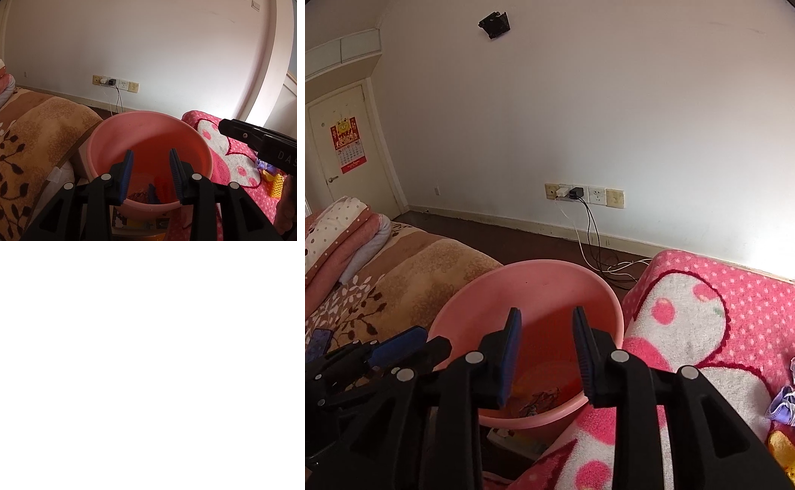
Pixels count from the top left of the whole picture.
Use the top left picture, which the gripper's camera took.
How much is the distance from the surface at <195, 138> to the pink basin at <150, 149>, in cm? 12.9 centimetres
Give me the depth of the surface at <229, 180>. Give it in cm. 20.2 centimetres
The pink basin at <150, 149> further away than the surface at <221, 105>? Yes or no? no
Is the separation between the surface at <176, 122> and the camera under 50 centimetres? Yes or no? yes
